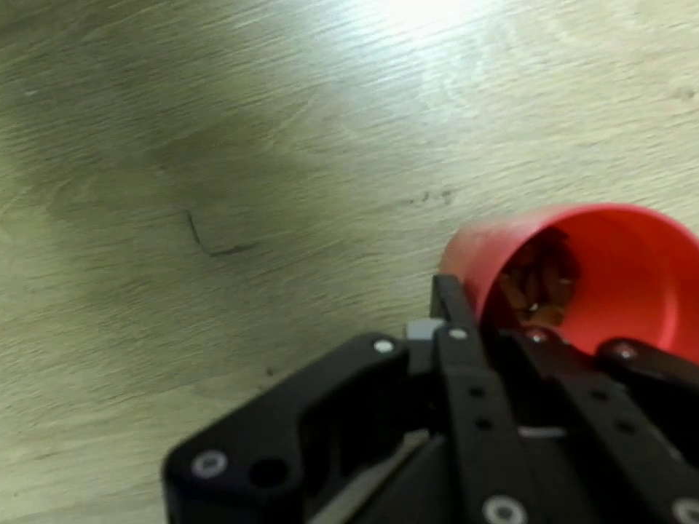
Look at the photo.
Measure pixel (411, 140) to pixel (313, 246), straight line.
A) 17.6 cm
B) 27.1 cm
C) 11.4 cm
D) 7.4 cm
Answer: D
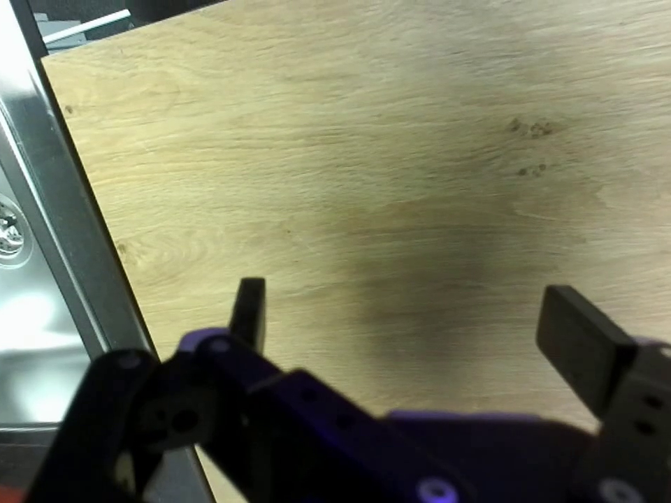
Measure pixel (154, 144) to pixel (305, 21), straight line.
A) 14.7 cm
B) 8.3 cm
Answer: A
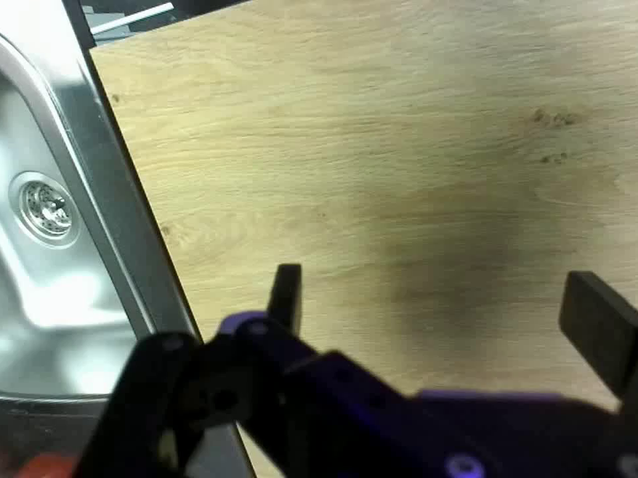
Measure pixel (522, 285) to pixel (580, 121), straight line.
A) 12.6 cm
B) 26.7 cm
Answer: A
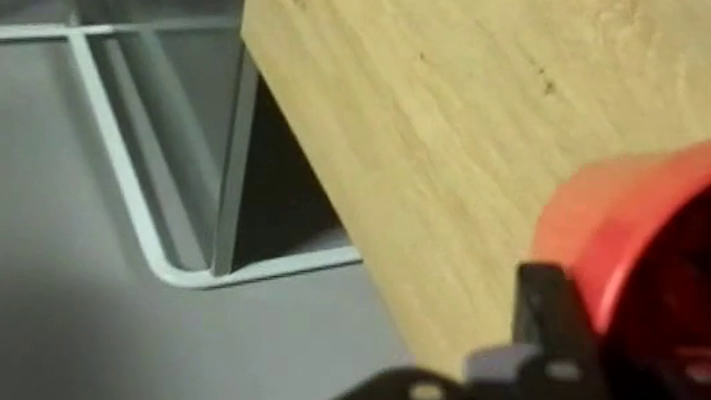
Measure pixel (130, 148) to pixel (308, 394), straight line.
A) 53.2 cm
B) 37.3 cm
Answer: A
